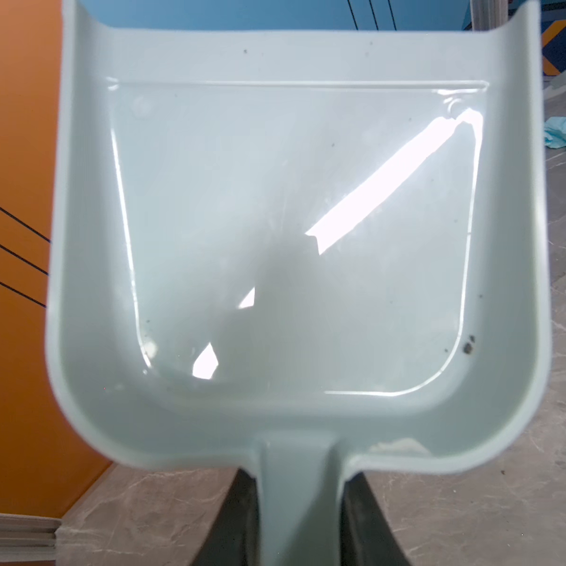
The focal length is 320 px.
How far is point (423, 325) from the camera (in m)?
0.101
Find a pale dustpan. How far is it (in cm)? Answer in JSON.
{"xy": [299, 220], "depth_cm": 10.0}
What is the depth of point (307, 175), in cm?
9.9
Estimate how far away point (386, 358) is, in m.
0.101
